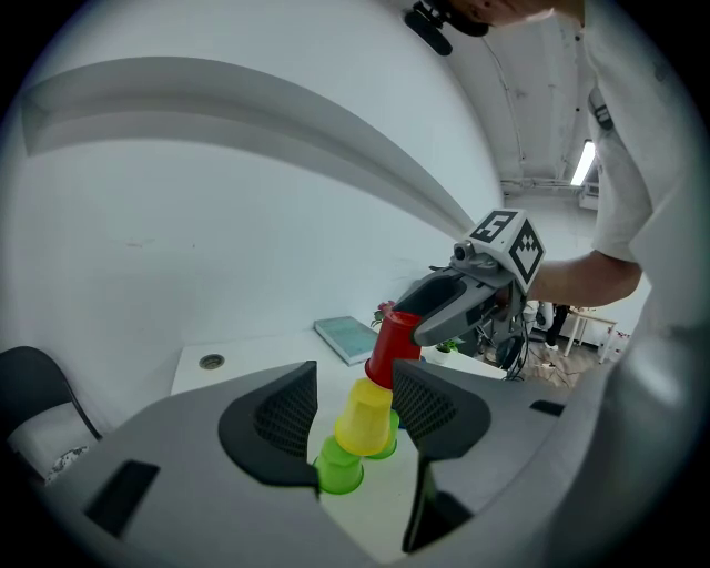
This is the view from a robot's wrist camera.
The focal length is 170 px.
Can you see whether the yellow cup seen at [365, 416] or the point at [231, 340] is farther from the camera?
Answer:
The point at [231, 340].
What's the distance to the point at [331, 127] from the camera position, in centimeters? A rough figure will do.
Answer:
44 cm.
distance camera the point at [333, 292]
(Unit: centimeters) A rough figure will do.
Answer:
65 cm.
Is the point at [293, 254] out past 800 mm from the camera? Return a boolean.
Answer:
False
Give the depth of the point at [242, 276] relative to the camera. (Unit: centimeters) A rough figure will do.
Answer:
43 cm.
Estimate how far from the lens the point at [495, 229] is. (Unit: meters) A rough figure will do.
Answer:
0.15 m.
